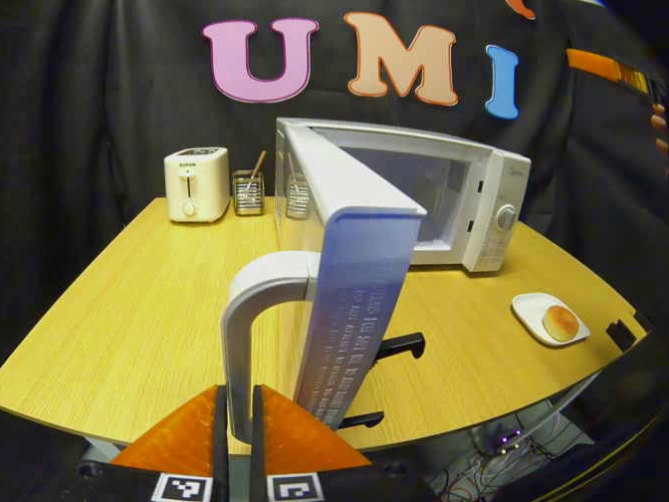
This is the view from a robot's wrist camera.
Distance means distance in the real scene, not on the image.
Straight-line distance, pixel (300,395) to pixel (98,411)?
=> 21.6 centimetres.
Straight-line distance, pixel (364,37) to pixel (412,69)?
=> 16.4 centimetres.
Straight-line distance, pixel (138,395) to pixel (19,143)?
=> 58.3 centimetres.
